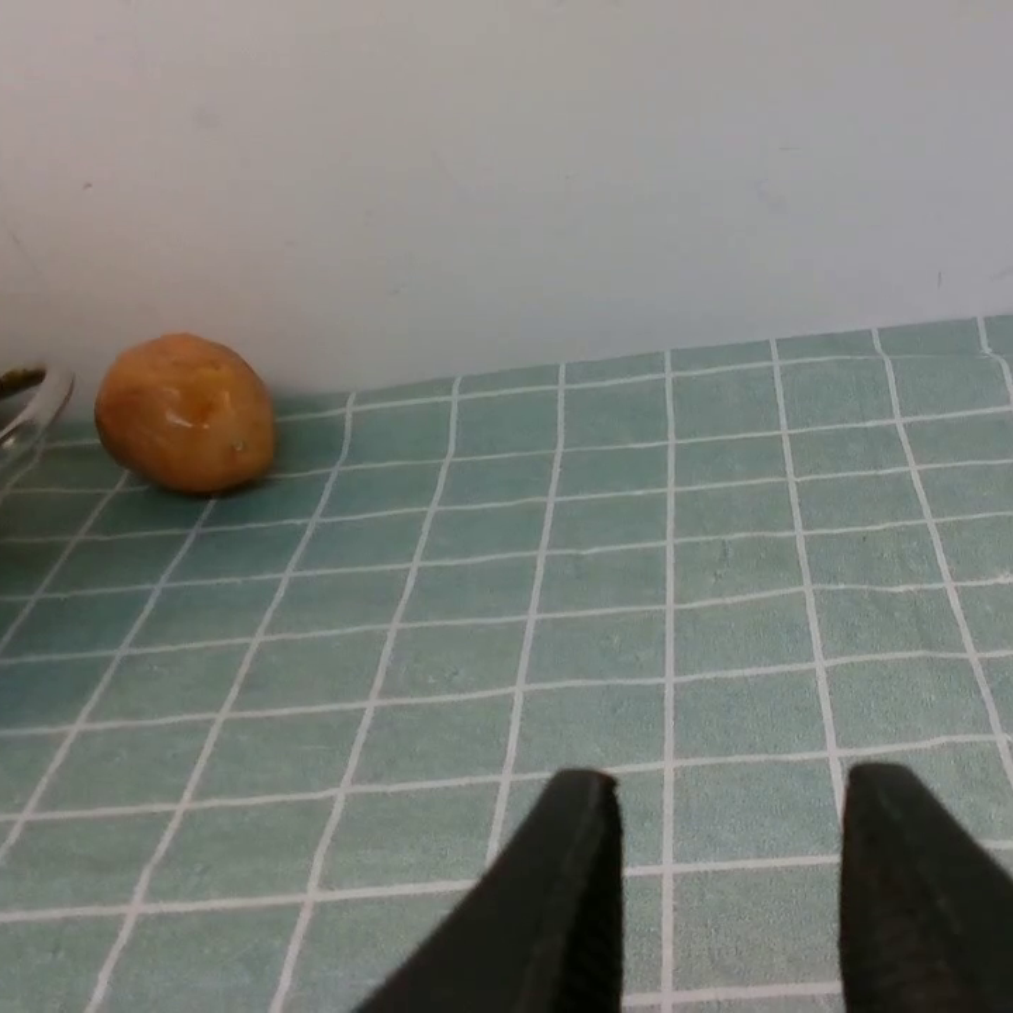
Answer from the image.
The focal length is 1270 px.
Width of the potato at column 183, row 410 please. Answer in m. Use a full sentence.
Side to side, the width of the potato at column 183, row 410 is about 0.069 meters.
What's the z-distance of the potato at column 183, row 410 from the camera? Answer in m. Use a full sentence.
Looking through the camera, the potato at column 183, row 410 is about 0.497 meters away.
